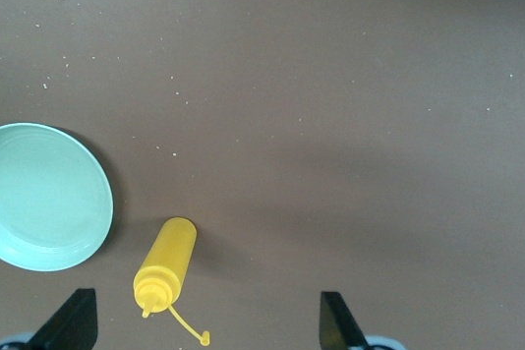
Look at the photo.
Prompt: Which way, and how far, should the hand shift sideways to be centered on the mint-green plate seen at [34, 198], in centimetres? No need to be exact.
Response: left 25

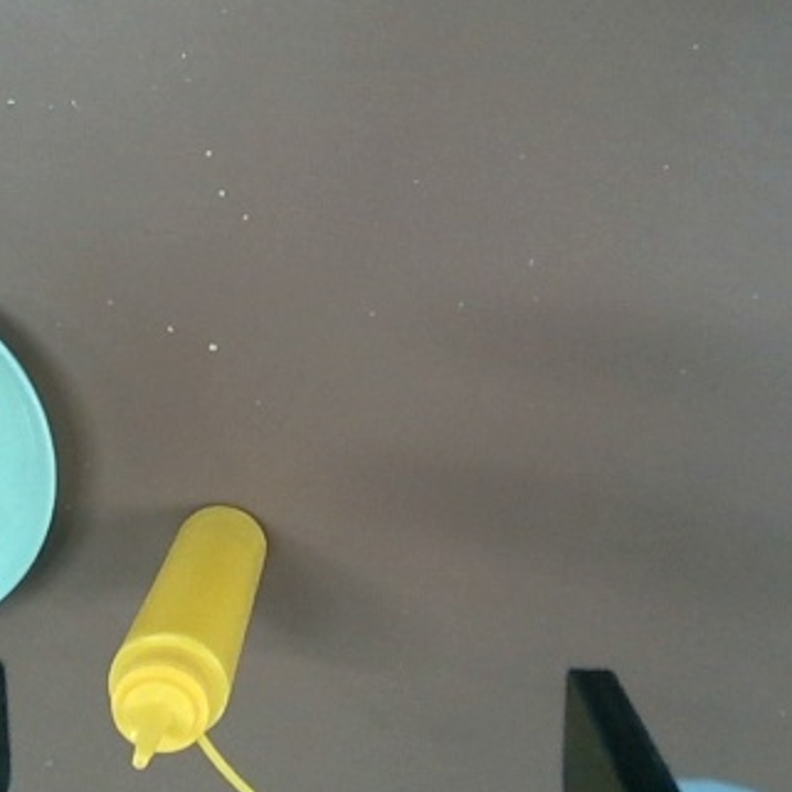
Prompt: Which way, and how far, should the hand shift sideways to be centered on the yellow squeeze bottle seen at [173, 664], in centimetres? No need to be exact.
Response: left 6

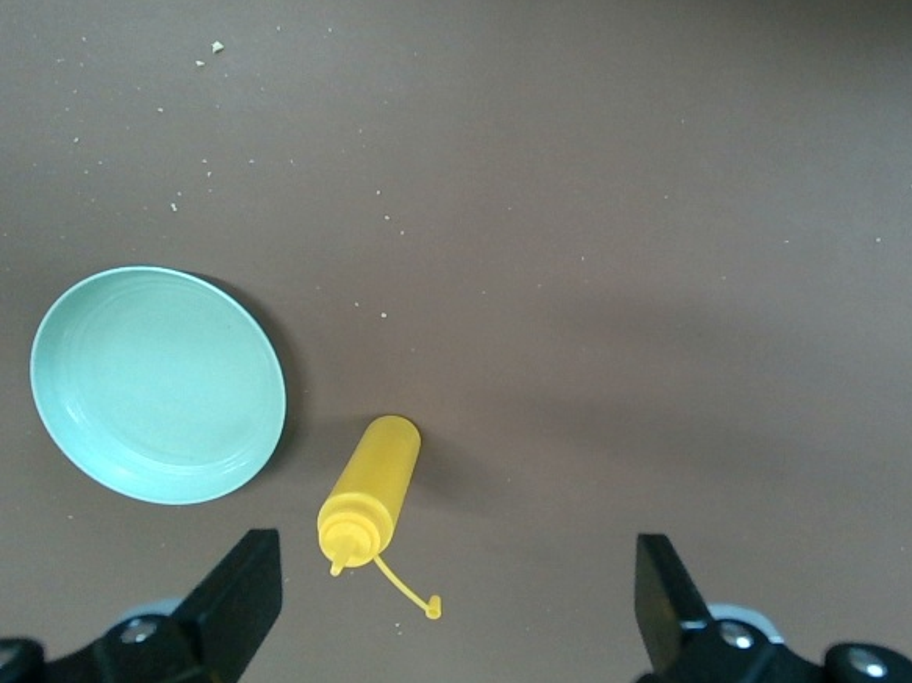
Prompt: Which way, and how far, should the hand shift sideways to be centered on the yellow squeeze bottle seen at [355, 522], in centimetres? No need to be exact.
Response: left 7

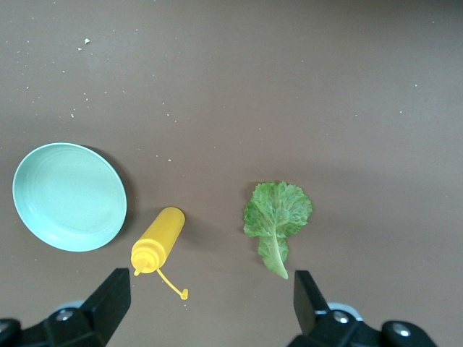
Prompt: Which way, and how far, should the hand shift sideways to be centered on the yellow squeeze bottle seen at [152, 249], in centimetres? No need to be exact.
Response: left 9

